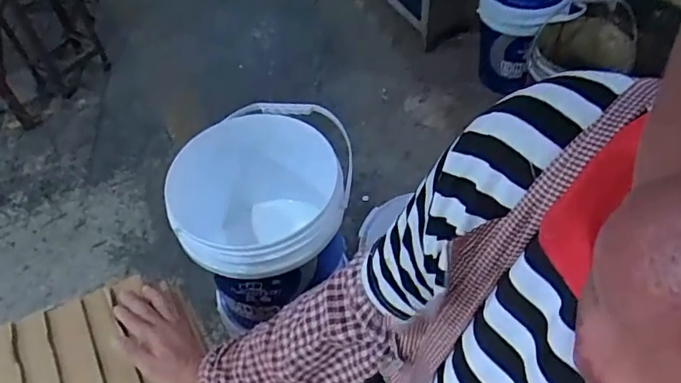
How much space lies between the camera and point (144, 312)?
26.23 inches

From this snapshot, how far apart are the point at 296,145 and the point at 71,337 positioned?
22.49 inches

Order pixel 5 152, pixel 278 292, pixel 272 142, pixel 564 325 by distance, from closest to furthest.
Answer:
pixel 564 325, pixel 278 292, pixel 272 142, pixel 5 152

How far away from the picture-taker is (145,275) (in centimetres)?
171.6

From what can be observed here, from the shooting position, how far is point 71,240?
1933 mm

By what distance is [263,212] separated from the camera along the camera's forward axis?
124.0 cm

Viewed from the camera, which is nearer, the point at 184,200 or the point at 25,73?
the point at 184,200

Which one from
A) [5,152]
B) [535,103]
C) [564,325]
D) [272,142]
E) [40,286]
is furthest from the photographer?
[5,152]

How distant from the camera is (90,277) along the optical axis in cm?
176.3

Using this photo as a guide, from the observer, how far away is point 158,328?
63.7 centimetres

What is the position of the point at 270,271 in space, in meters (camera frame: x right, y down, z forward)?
(-0.118, 0.134, 0.900)

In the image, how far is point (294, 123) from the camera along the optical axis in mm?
1037

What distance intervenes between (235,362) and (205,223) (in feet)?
2.27

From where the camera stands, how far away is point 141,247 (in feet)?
6.07

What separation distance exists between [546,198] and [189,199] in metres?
0.99

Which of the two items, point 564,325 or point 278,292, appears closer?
point 564,325

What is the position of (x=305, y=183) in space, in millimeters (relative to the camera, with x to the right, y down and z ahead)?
(-79, -18, 1198)

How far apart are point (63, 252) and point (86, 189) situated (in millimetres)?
313

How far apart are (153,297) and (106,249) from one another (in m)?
1.29

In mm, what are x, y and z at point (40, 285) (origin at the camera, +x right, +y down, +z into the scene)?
(-993, 310, 1773)

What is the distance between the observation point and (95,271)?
1.79 m

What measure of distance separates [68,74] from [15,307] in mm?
1245

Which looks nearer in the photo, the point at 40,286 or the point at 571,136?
the point at 571,136
